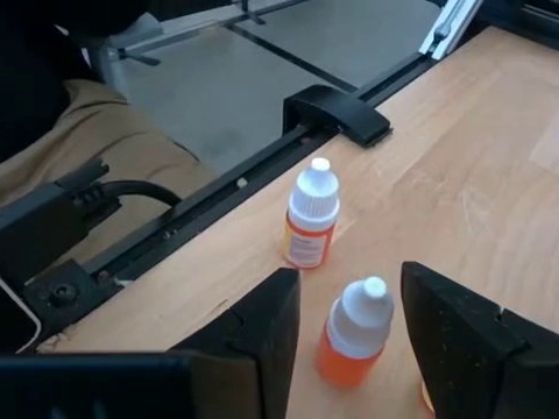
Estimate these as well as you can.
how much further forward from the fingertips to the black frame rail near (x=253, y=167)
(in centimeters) 9.0 centimeters
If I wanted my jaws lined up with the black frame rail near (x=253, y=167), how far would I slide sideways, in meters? 0.042 meters left
